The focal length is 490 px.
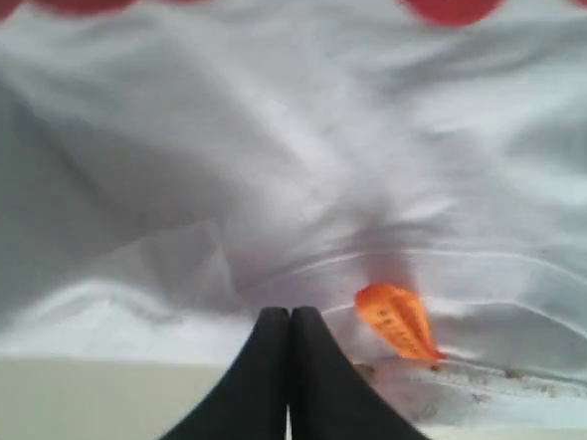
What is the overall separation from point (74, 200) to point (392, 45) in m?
0.126

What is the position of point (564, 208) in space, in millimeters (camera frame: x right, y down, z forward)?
(93, -4, 171)

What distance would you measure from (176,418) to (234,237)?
0.285 ft

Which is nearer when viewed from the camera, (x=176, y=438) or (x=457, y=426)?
(x=176, y=438)

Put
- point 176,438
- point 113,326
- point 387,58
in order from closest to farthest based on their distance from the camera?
point 176,438
point 387,58
point 113,326

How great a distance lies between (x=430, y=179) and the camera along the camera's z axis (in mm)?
171

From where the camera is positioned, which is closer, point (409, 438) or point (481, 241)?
point (409, 438)

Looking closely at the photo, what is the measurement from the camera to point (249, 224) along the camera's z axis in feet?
0.595

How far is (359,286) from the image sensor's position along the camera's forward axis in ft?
0.602

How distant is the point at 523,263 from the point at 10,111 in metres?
0.189

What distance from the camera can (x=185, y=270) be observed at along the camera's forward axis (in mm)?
184

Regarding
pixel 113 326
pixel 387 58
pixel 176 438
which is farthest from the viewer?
pixel 113 326

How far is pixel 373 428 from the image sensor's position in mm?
71

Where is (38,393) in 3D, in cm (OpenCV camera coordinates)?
(-10.9, 7.4, 21.3)

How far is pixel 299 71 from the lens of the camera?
16.4cm

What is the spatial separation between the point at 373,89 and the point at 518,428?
146mm

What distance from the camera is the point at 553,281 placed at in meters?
0.179

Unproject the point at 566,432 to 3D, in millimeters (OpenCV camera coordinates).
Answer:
(109, 85, 201)

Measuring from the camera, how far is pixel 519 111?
0.163 m

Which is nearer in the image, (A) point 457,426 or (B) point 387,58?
(B) point 387,58

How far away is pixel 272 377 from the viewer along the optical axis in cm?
8.5

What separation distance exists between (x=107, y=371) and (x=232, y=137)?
11.3cm

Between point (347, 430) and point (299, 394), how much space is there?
2.3 centimetres
